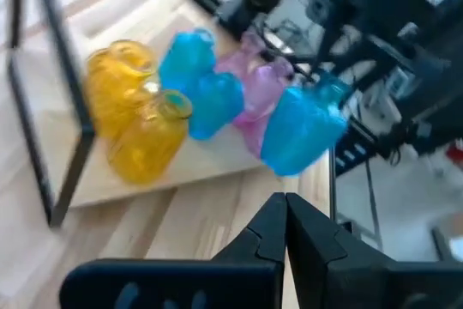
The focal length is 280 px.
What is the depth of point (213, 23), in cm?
68.3
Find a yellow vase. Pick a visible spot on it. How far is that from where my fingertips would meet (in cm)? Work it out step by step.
Where the fingertips would meet: at (288, 205), depth ≈ 11.0 cm
Yellow vase: at (143, 149), depth ≈ 27.8 cm
Forward = object depth − fingertip depth = 27.8 − 11.0 = 16.8 cm
Right of the fingertips ≈ -12.9 cm
Down from the fingertips ≈ -2.6 cm
Distance = √(forward² + right² + down²) = √(16.8² + (-12.9)² + (-2.6)²) = 21.3 cm
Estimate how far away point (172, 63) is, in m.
0.369
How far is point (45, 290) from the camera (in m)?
0.255
